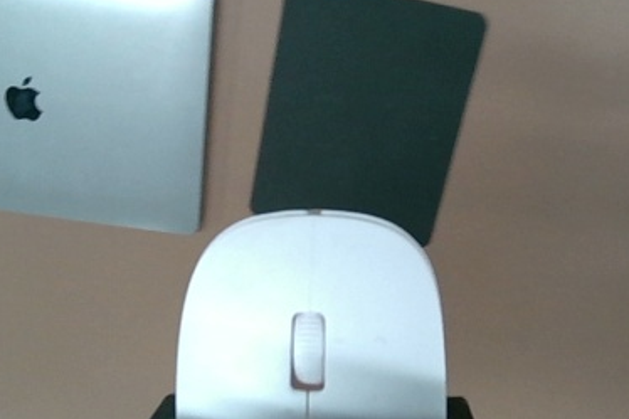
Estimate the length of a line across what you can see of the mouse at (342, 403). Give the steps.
Real size ≈ 5.7 cm
Endpoints: (177, 403), (444, 403)
Apparent size = 444 - 177 = 267 px
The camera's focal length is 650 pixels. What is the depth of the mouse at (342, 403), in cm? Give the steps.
Depth = focal length × real size / apparent size = 650 × 5.7 / 267 = 13.9 cm
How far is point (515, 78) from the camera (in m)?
0.539
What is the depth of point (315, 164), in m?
0.561
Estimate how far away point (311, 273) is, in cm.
13.9
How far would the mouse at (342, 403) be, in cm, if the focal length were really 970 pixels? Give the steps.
Depth = focal length × real size / apparent size = 970 × 5.7 / 267 = 20.7 cm
